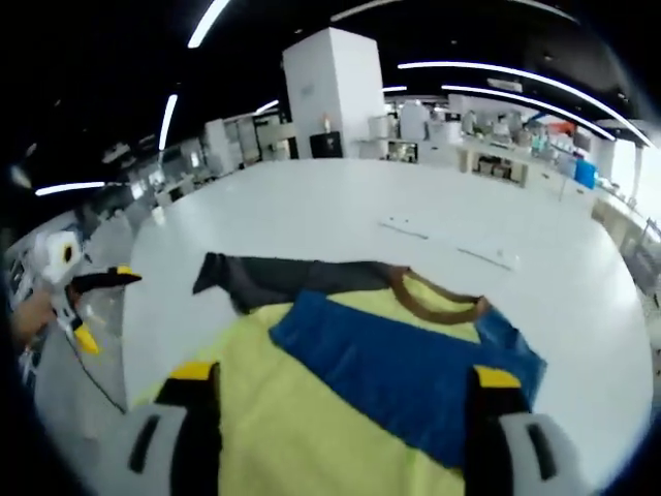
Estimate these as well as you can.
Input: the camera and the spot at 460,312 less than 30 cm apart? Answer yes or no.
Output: yes
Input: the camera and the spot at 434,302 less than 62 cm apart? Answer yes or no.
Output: yes
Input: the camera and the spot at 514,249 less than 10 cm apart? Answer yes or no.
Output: no
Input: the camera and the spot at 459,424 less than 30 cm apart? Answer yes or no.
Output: yes
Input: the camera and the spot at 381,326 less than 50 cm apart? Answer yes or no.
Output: yes
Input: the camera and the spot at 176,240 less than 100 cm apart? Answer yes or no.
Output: yes
